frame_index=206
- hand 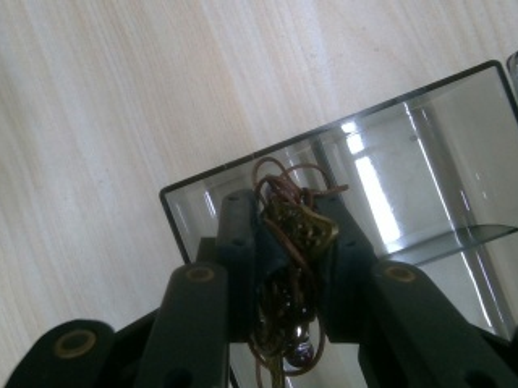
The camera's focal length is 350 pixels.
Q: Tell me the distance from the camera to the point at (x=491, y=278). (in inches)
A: 6.5 inches
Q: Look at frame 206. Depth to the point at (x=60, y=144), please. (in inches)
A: 6.6 inches
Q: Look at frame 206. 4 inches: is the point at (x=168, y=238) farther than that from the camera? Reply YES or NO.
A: YES
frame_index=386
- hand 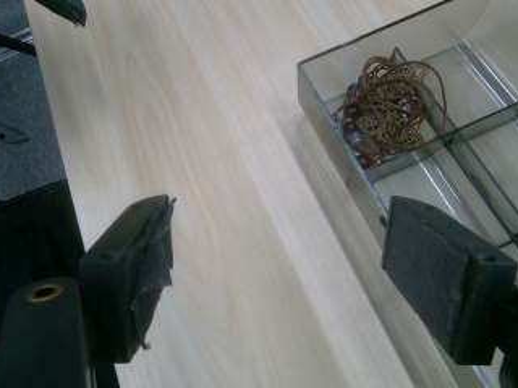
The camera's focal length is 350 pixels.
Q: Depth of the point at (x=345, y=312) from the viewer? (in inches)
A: 7.2 inches
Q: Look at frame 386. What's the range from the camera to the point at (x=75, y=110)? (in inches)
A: 9.5 inches
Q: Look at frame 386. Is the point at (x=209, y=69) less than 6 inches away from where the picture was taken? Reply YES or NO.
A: NO
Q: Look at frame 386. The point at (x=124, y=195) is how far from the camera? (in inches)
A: 8.6 inches
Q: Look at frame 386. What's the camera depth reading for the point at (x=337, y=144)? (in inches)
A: 6.8 inches
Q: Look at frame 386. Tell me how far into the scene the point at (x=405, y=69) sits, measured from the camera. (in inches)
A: 7.7 inches
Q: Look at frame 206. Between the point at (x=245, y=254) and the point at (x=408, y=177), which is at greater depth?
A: the point at (x=408, y=177)
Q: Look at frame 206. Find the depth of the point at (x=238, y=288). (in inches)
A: 2.9 inches
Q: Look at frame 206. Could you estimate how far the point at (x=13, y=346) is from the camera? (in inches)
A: 6.9 inches
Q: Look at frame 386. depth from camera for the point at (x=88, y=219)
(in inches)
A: 8.4 inches
